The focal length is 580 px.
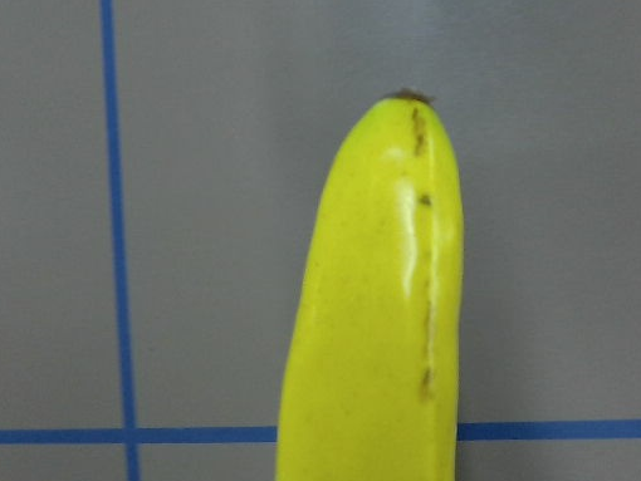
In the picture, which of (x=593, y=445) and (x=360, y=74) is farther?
(x=360, y=74)

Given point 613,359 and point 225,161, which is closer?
point 613,359

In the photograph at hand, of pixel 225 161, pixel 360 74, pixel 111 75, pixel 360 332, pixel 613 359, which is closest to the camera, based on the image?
pixel 360 332

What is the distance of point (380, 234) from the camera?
13.7cm

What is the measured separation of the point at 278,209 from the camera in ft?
1.234

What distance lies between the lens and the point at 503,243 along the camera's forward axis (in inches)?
13.31

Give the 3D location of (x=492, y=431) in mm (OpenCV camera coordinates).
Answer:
(98, 109, 339)

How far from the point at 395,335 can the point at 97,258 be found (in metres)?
0.332

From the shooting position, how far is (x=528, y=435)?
0.333 metres

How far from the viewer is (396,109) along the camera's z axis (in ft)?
0.488

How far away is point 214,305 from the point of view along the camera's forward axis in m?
0.388

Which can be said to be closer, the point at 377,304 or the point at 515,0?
the point at 377,304

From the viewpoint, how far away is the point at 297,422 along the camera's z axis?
13.8 centimetres

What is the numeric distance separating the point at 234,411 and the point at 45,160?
0.231 m

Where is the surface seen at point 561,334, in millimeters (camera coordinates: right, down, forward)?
(135, 53, 329)

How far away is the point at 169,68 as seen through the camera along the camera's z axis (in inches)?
15.74

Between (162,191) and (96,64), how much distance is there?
0.361 feet

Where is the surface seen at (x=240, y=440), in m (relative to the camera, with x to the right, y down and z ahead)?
(-0.052, 0.129, 0.381)

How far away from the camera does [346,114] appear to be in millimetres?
364

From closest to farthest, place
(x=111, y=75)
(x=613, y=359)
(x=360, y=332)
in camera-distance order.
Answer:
1. (x=360, y=332)
2. (x=613, y=359)
3. (x=111, y=75)

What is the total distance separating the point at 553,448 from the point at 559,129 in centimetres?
18.0

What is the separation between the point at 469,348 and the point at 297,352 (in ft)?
0.733

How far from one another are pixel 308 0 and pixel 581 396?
290mm
